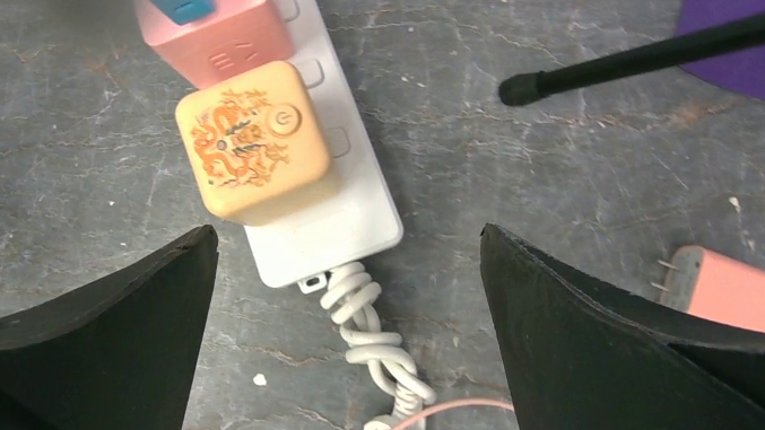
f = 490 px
**Question:** If the picture were gradually cropped from its right side, which of the pink adapter or the salmon charger would survive longer?
**Answer:** The pink adapter.

**Question:** Pulling a string tight with the long white power strip as the anchor and the pink adapter as the far end, which way does it stretch in the image, right or left?
**Answer:** Left.

**Question:** Taking horizontal pixel position as a number rising toward the right, does the long white power strip score lower than the salmon charger?
**Answer:** Yes.

**Question:** In top-left-origin pixel coordinates, is the y of the long white power strip minus the y of the salmon charger negative or positive?
**Answer:** Negative.

